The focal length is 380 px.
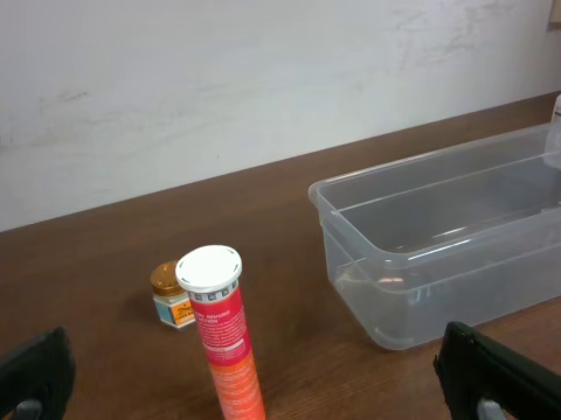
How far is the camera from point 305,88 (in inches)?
25.02

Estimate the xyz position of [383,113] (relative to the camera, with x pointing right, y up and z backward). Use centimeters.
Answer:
(18.9, 17.8, -71.0)

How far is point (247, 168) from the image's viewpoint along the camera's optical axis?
2.155ft

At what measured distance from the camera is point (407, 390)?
27.0 cm

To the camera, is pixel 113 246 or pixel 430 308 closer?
pixel 430 308

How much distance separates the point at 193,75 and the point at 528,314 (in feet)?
1.651

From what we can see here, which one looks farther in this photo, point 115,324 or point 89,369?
point 115,324

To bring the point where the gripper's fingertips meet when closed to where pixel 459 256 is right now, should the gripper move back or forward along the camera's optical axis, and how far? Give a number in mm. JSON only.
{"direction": "forward", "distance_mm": 153}

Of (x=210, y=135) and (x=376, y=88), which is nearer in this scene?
(x=210, y=135)

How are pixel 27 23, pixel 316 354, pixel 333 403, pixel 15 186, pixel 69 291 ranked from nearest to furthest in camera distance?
pixel 333 403 → pixel 316 354 → pixel 69 291 → pixel 27 23 → pixel 15 186

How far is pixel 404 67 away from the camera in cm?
68.7

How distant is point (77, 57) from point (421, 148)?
54.0 cm

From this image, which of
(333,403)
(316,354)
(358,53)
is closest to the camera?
(333,403)

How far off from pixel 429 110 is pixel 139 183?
554mm

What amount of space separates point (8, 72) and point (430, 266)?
0.552 m

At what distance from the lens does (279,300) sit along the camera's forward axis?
0.363 m

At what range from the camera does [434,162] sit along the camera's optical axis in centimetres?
36.4

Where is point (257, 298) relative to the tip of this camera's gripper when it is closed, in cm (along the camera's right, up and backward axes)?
(-1.6, -5.2, -27.4)

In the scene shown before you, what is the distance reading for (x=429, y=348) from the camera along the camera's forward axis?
0.297 metres

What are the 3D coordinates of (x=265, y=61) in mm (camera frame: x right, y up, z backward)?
(-24, 233, -593)

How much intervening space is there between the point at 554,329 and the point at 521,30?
0.667m

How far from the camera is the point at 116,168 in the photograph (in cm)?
57.7

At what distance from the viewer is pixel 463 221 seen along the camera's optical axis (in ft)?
1.340

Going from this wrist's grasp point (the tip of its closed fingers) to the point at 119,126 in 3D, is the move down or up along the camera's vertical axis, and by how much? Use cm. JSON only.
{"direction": "up", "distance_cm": 15.9}

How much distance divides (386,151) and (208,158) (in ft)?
0.982

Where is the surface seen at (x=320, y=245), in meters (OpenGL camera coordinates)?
(0.045, -0.040, -0.433)

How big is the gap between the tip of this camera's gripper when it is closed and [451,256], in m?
0.188
